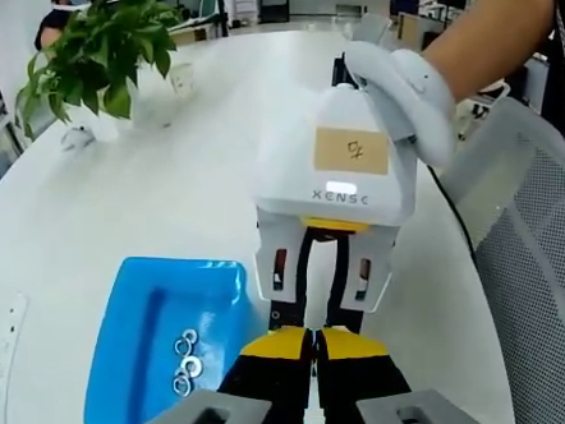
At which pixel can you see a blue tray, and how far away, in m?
[141, 321], 0.219 m

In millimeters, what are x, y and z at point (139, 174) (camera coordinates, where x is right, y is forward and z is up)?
(-238, 402, 61)

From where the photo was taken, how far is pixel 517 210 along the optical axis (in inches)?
9.39

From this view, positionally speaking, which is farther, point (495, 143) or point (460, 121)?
point (460, 121)

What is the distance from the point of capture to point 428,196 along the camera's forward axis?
31.5cm

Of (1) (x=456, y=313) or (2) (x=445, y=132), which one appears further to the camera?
(1) (x=456, y=313)

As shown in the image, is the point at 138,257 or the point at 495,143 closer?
the point at 138,257

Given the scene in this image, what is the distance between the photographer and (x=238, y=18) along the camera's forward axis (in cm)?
497.5

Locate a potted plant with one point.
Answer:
(101, 53)

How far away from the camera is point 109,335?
0.17m

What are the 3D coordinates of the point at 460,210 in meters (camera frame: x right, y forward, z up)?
(0.250, 0.321, 0.002)

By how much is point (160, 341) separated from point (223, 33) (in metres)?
1.78

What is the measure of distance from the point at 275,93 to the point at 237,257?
43.8 centimetres

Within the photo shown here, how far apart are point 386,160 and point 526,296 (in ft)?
0.92

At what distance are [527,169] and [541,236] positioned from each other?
85 mm

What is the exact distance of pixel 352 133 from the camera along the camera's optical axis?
89 millimetres

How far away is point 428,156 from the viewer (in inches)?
3.62

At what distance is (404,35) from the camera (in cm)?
361.4

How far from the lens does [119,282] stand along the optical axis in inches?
7.95
